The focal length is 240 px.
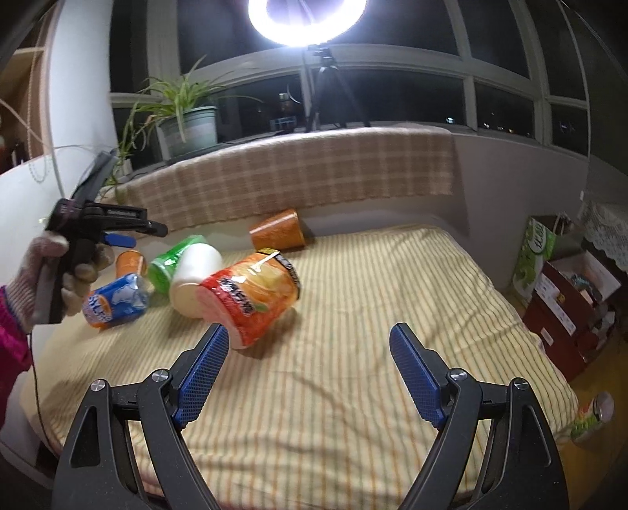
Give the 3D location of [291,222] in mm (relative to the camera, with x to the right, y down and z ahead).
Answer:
(-30, -60, 385)

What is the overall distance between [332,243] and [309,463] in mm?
341

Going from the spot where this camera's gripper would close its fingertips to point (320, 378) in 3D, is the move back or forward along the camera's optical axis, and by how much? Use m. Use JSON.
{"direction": "forward", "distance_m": 0.073}

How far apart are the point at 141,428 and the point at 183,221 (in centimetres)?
38.3

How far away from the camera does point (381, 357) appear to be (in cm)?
21.0

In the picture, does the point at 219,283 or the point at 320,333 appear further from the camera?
the point at 320,333

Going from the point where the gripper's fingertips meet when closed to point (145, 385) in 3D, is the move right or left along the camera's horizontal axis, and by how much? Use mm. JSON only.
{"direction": "left", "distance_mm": 59}

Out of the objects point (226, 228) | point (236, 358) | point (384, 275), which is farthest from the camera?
point (226, 228)

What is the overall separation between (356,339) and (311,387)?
70 millimetres

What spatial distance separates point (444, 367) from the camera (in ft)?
0.243

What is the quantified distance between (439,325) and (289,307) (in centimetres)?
16.9

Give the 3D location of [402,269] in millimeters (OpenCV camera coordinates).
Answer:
(129, 13, 317)

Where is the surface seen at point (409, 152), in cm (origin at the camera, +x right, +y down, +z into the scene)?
(17.5, -18.8, 37.0)

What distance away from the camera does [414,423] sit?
0.146 metres

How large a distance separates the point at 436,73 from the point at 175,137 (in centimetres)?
124.0

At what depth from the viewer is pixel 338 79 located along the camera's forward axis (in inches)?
14.58

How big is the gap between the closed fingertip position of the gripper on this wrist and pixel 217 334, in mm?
52

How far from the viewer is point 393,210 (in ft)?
1.412

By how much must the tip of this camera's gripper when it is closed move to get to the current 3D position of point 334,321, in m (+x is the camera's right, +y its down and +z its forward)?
(0.027, 0.033, 0.135)

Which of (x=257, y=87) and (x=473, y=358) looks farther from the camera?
(x=257, y=87)

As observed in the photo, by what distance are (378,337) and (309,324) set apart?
80 millimetres

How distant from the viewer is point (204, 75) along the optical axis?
2.643 feet

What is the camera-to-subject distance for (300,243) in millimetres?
402

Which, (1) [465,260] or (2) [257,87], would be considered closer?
(1) [465,260]

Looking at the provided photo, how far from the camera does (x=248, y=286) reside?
0.222m

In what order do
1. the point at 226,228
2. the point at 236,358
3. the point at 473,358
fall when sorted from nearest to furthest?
the point at 473,358 → the point at 236,358 → the point at 226,228

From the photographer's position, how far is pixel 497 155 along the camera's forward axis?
0.359m
